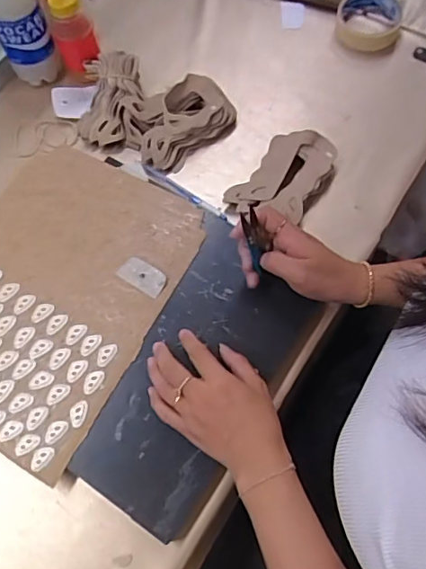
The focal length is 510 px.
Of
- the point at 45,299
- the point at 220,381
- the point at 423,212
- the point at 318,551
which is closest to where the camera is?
the point at 318,551

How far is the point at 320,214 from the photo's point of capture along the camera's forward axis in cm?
59.5

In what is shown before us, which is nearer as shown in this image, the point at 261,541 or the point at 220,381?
the point at 261,541

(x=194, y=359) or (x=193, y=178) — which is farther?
(x=193, y=178)

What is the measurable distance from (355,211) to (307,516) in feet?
1.120

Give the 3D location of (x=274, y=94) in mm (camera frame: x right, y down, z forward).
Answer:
(81, -248, 669)

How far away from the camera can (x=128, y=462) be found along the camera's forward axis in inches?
19.05

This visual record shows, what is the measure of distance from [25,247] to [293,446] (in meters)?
0.358

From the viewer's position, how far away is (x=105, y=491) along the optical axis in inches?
18.73

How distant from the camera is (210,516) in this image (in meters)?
0.480

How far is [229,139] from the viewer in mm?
641

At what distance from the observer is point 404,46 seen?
0.684 meters

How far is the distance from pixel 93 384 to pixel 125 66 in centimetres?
38.3

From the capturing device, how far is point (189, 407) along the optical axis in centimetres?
46.3

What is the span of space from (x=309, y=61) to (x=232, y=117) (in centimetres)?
15.1

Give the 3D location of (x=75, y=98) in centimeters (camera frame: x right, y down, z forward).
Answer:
(-17.9, -24.3, 66.6)

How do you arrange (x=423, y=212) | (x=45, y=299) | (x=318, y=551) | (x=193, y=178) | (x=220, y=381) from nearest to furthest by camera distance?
(x=318, y=551), (x=220, y=381), (x=45, y=299), (x=193, y=178), (x=423, y=212)

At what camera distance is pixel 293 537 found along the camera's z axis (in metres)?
0.406

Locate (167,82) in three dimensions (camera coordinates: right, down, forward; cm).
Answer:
(-6.2, -27.4, 69.3)

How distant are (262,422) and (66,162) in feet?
1.241

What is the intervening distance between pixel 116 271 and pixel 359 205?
29.2 cm

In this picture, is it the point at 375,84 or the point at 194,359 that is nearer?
the point at 194,359

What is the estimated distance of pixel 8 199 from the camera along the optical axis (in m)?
0.595
